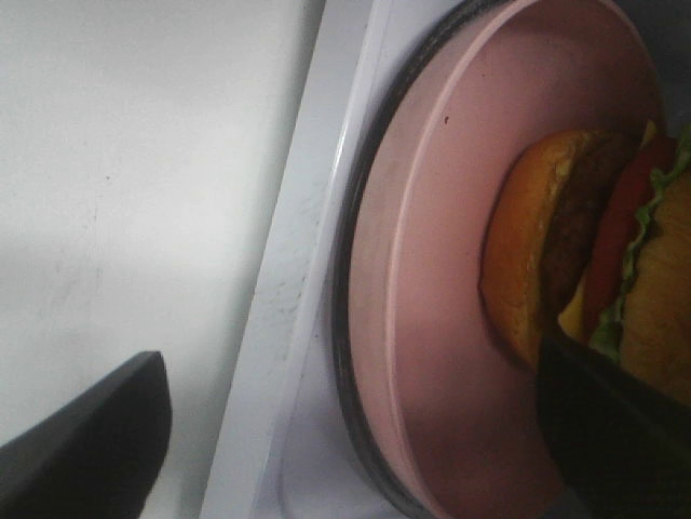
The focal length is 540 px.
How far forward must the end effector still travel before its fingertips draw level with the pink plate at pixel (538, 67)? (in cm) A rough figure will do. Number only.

12

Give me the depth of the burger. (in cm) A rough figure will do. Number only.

18

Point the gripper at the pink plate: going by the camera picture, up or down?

up

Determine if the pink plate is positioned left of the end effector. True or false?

false

